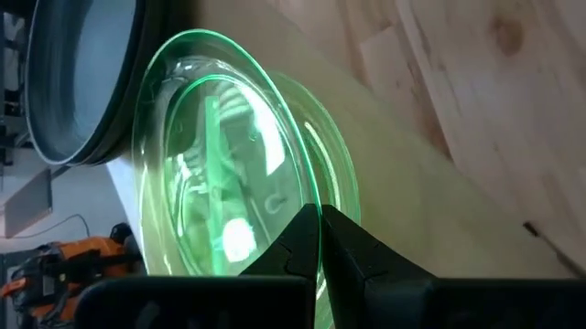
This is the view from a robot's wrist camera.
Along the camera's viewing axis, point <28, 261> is 161.2 cm out.
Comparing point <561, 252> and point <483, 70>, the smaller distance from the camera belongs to point <561, 252>.
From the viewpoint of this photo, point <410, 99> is 27.3 cm away.
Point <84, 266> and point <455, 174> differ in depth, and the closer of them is point <455, 174>.
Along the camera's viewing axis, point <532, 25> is 22.5 cm out.
